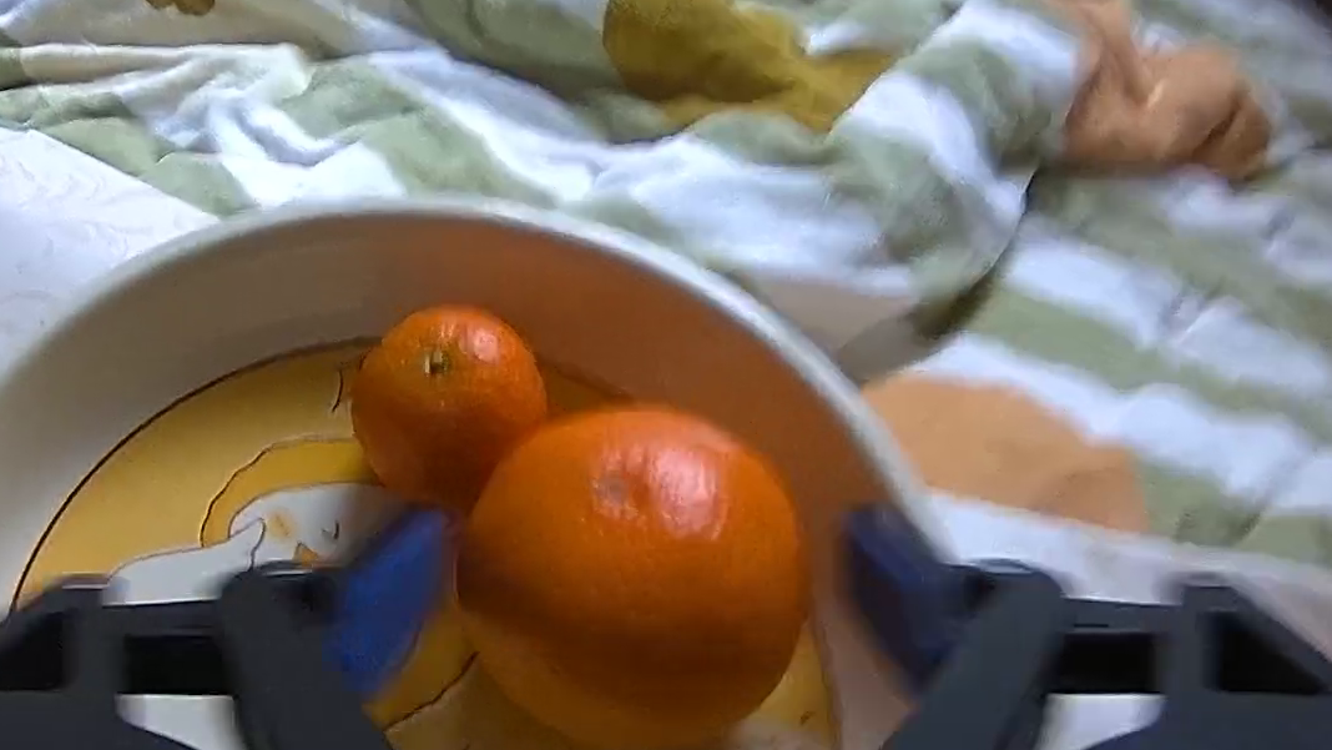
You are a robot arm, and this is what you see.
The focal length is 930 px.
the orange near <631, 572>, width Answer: 4.9 cm.
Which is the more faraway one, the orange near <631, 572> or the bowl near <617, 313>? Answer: The bowl.
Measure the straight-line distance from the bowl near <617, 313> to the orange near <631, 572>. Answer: 7.5 cm.
